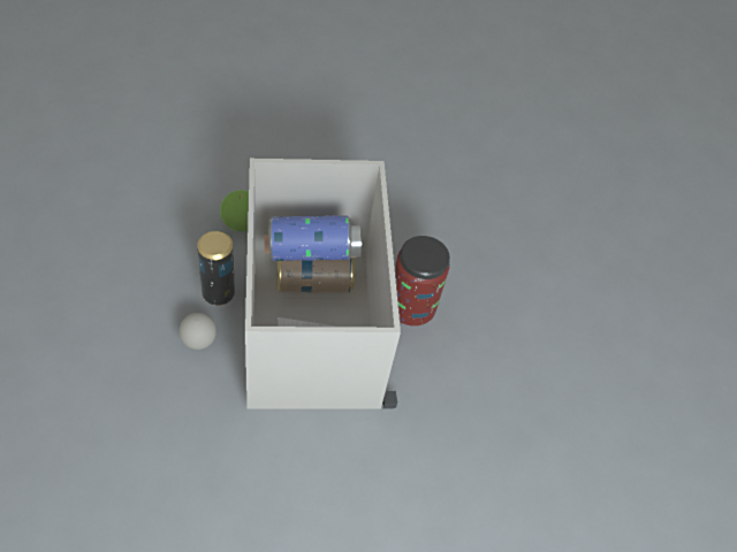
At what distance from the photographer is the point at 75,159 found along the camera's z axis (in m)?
1.508

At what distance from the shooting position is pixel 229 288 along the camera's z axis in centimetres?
133.4

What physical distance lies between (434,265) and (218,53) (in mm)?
732

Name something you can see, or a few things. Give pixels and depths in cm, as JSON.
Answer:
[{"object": "can", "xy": [217, 267], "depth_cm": 127.2}, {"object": "ball", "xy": [197, 330], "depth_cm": 127.0}]

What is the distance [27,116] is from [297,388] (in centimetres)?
77.8

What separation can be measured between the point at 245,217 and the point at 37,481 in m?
0.520

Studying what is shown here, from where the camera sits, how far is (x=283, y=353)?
3.728 feet

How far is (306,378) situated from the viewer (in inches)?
47.15

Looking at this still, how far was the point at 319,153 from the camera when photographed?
1576 mm

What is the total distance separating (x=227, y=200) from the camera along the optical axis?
1.411 meters

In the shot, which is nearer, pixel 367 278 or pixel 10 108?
pixel 367 278

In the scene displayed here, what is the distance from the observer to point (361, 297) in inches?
54.98

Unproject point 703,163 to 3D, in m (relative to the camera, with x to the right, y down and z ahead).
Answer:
(0.635, -0.213, 1.660)

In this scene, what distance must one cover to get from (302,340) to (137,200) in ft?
1.714

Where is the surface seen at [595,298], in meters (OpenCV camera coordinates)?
(0.379, 0.038, 1.449)

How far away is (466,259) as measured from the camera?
146.8 cm

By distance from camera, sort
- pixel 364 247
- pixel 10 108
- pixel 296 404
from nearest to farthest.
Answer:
pixel 296 404 → pixel 364 247 → pixel 10 108
